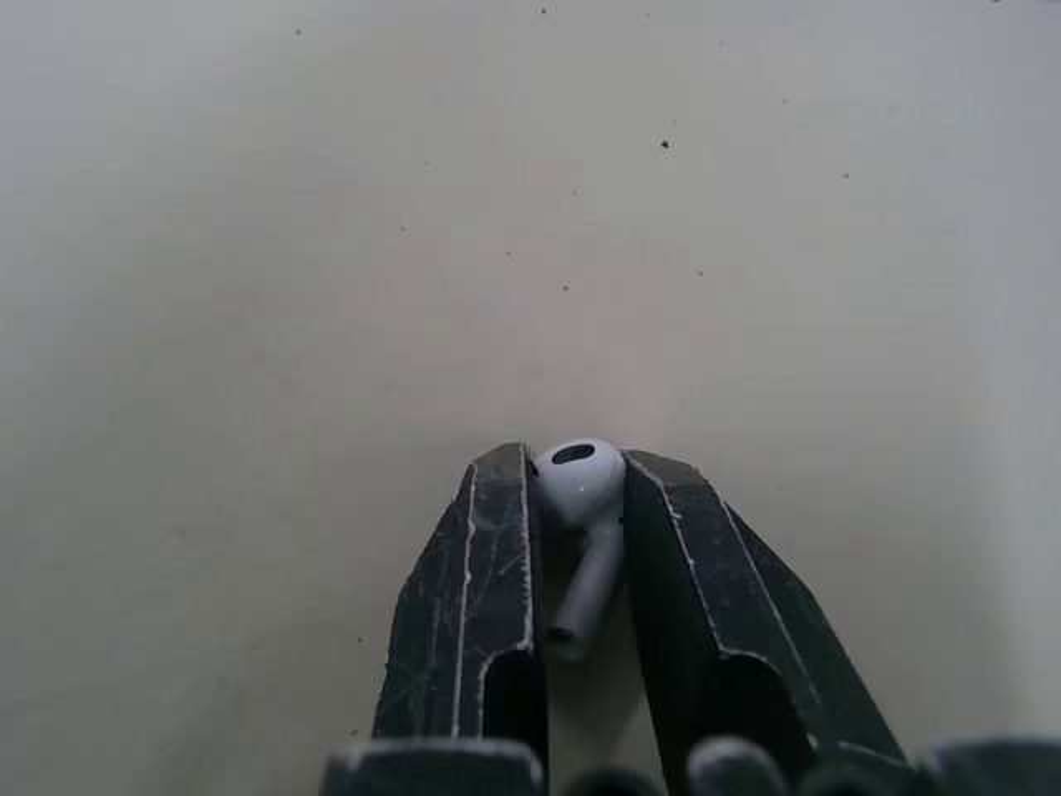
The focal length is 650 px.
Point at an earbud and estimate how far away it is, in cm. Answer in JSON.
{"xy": [584, 471], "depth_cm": 9.1}
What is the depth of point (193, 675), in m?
0.091
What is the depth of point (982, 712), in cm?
9.2
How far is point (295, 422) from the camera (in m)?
0.108
